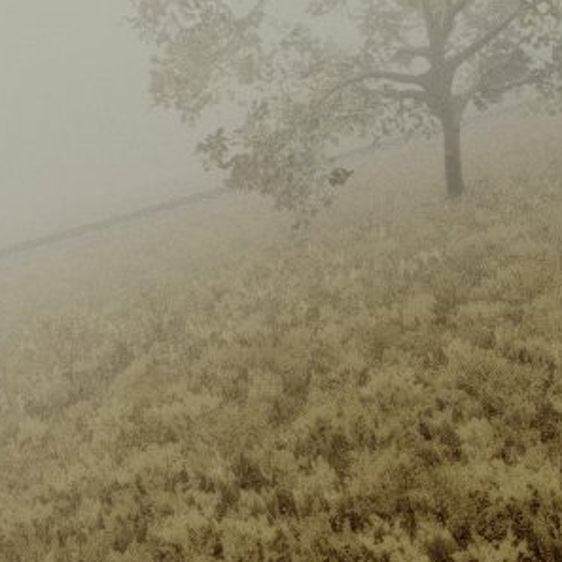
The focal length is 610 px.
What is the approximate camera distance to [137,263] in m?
18.2

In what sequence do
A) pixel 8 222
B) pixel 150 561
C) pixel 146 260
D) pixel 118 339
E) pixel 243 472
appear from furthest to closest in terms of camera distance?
pixel 8 222 → pixel 146 260 → pixel 118 339 → pixel 243 472 → pixel 150 561

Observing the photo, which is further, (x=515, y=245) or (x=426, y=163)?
(x=426, y=163)

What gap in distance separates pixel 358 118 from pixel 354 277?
719 centimetres

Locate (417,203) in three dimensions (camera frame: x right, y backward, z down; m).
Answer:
(3.83, -17.31, -2.28)

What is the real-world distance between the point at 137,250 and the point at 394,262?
37.4 ft

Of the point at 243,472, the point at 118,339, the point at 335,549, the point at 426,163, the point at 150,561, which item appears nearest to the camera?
the point at 335,549

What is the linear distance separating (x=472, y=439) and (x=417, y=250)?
6.50 metres

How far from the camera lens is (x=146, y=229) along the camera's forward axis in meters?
23.7

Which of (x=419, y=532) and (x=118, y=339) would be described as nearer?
(x=419, y=532)

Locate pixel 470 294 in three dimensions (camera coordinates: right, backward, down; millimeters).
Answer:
(2940, -9743, 158)

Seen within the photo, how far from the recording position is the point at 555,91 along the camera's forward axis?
57.4 feet

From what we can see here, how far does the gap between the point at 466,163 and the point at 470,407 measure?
16.7 m

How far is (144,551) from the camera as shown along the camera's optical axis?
17.6 feet

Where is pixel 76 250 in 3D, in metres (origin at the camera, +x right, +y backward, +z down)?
(-8.14, -23.56, -1.28)

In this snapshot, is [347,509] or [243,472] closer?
[347,509]

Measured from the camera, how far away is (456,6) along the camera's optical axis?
13993mm

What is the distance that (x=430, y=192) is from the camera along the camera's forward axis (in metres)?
17.7

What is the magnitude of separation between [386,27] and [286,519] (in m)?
17.0

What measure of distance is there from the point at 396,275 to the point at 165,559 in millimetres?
6802

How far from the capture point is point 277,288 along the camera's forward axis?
11324 mm

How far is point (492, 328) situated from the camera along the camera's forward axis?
8.54 metres

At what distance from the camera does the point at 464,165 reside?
72.9 ft
